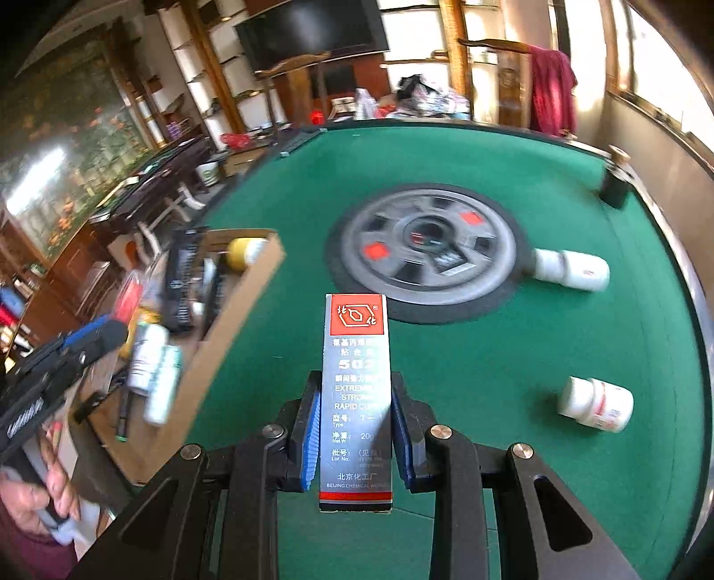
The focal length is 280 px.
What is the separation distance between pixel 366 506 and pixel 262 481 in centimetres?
4.3

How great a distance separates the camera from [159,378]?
195 millimetres

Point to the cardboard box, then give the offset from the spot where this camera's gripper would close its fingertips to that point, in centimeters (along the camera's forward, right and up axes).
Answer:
(241,304), offset (13.9, -11.7, 4.1)

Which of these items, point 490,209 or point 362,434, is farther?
point 490,209

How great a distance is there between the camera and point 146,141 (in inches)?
79.40

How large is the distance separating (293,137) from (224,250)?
0.47 meters

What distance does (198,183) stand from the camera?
2.46 metres

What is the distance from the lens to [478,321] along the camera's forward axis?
0.22 m

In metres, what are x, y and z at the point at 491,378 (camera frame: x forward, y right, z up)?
(0.190, 0.108, -0.054)

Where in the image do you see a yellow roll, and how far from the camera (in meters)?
(243, 252), 0.287 meters

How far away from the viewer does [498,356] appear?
19.9cm

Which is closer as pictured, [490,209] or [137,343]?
[137,343]

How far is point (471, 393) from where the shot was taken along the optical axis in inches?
7.39

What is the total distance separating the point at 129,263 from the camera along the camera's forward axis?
198.4 centimetres

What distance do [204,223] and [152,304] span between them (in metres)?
0.22

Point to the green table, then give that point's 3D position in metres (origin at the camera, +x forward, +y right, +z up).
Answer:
(513,357), at (0.194, 0.131, -0.040)

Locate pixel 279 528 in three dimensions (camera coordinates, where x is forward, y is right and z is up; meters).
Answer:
(0.153, -0.056, -0.166)

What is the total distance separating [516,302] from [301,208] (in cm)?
31.3

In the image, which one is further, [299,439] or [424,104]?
[424,104]

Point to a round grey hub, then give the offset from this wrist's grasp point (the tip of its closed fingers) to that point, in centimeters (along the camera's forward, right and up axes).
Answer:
[429, 248], offset (15.1, 8.0, 10.1)

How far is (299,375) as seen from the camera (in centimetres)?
22.8

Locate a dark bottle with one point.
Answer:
[616,183]
